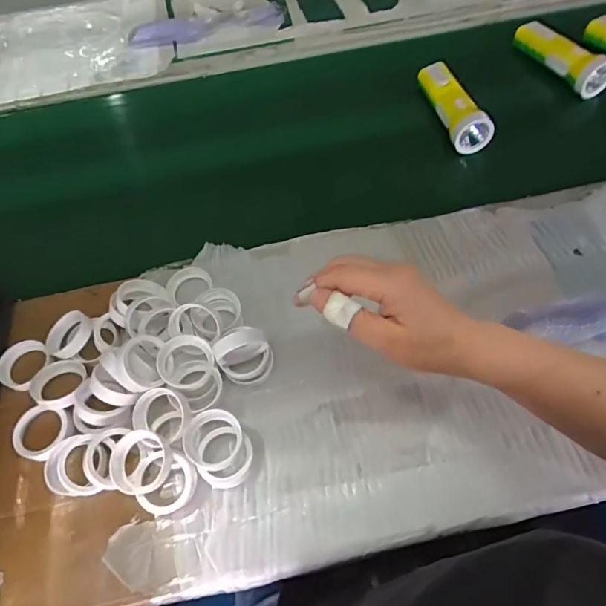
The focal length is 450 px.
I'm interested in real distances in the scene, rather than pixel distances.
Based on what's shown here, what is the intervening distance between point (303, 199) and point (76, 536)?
0.744 metres

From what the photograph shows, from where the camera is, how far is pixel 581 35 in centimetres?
75.1

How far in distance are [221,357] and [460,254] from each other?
0.301 metres

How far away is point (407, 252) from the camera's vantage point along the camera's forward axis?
535mm

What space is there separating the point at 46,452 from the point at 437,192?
64.1 cm

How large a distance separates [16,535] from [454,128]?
679 millimetres

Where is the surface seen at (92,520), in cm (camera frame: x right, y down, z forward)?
(-19.4, 20.0, 41.5)

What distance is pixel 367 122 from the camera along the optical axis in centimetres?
80.0

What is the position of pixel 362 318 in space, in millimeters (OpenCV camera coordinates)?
(43, 11, 324)

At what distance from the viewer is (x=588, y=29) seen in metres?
0.738

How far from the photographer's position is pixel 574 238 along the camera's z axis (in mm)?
536

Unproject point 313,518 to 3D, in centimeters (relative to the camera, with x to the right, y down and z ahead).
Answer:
(0.9, 18.9, 39.6)

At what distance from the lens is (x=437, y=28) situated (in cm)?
75.8

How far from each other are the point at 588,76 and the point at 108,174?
925mm

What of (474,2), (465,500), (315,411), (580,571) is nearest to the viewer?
(580,571)

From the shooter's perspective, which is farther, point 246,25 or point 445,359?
point 246,25

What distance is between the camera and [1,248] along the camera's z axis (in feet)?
3.184

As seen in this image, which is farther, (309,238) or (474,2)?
(474,2)

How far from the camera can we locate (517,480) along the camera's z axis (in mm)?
406

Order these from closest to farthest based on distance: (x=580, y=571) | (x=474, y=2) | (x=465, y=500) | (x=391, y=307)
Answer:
(x=580, y=571), (x=391, y=307), (x=465, y=500), (x=474, y=2)

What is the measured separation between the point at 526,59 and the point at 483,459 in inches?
25.96

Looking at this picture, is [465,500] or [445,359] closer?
[445,359]

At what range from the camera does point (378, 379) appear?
0.457m
